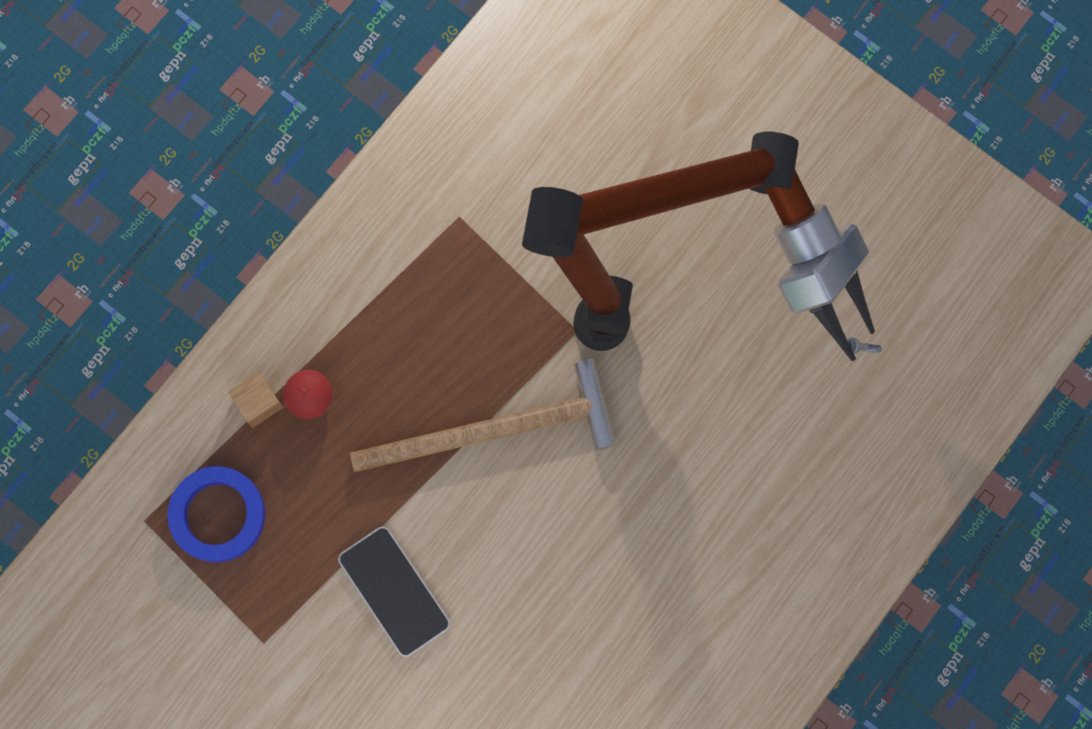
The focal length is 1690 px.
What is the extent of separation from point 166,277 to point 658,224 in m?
1.00

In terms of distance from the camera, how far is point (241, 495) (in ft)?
6.72

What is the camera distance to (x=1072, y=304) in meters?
2.15

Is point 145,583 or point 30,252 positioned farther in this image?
point 30,252

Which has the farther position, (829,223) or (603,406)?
(603,406)

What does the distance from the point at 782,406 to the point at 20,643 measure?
3.184 ft

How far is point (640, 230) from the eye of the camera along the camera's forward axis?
2.15 m

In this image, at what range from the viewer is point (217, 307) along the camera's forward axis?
2791mm

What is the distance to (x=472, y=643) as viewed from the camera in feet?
6.72

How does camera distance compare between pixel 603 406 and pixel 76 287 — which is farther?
pixel 76 287

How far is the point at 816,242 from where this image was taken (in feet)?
6.31

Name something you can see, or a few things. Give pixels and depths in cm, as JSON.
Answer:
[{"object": "hammer", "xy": [504, 426], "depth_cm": 207.2}, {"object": "bolt", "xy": [862, 347], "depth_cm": 198.0}]

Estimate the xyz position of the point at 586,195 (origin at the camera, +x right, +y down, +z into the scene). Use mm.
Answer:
(41, -172, 1732)

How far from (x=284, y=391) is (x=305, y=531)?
173 millimetres

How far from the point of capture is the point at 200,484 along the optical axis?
2.05 meters

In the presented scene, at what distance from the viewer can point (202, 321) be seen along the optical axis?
9.141ft

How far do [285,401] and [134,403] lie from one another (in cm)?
78.5

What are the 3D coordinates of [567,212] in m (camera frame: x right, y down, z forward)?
(0.022, -0.151, 1.693)
